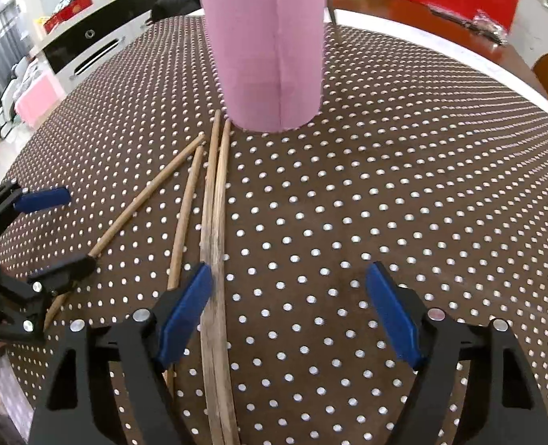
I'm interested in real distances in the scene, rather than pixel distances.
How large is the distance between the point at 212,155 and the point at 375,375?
0.176 m

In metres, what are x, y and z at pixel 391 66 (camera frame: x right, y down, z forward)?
(0.134, -0.178, 0.217)

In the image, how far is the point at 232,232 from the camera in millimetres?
148

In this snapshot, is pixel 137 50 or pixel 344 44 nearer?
pixel 344 44

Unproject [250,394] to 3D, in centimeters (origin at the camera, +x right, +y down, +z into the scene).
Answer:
(-1.3, 9.0, 10.6)

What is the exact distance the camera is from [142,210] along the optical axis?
162 mm

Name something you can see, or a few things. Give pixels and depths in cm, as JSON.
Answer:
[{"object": "tablecloth", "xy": [408, 194], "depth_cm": 14.5}, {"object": "pink cup", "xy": [266, 55], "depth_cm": 12.0}]

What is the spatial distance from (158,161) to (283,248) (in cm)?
12.6

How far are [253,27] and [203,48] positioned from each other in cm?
24.0

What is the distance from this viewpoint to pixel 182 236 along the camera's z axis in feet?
0.482

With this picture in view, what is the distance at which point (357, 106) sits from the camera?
18.8 cm

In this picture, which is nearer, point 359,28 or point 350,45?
point 350,45

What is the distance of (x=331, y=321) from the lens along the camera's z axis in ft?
0.388

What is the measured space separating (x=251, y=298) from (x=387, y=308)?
72 mm

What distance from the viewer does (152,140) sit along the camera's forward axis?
19.5cm

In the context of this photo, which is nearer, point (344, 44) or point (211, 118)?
point (211, 118)

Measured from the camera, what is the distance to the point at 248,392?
0.106 m

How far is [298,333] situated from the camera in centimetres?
11.8
